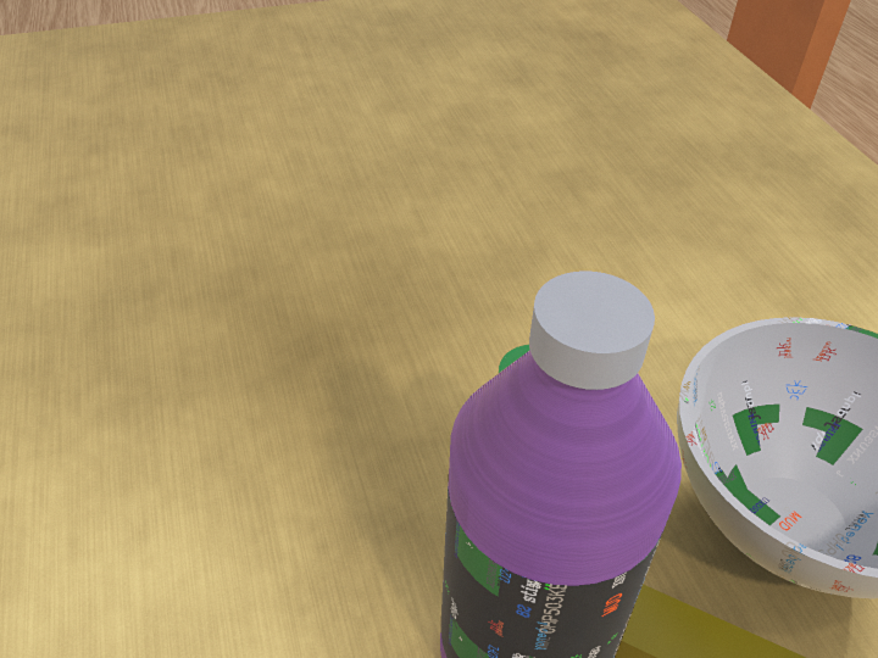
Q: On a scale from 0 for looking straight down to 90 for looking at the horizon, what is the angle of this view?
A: 45 degrees.
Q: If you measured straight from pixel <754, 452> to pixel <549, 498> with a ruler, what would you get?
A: 0.21 meters.
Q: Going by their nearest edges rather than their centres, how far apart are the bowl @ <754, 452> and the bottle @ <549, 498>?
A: 0.04 meters.
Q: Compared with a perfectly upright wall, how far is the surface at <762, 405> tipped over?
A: 37 degrees.
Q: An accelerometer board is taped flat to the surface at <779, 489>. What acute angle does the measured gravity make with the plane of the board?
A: 90 degrees.
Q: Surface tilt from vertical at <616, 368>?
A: 0 degrees.
